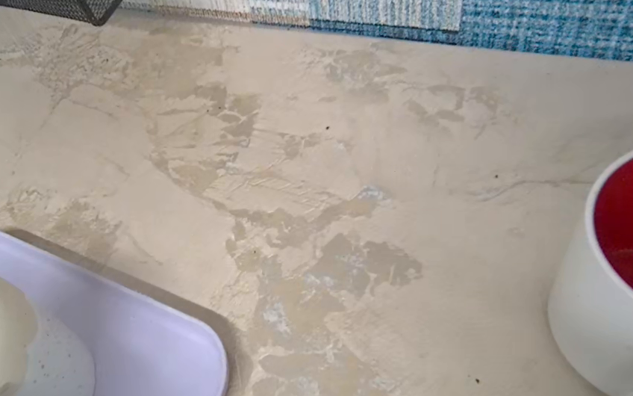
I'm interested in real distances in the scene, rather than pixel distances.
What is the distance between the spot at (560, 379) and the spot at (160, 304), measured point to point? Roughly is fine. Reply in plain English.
I get 22 centimetres.

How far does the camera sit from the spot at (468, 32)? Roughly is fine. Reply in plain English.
Looks like 44 centimetres.

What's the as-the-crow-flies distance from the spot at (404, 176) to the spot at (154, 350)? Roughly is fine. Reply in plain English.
About 19 centimetres.

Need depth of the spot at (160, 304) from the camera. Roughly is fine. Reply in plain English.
Its depth is about 30 centimetres.

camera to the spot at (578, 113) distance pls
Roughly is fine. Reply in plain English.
Approximately 36 centimetres.

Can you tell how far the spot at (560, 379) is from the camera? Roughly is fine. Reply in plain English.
The depth is 27 centimetres.

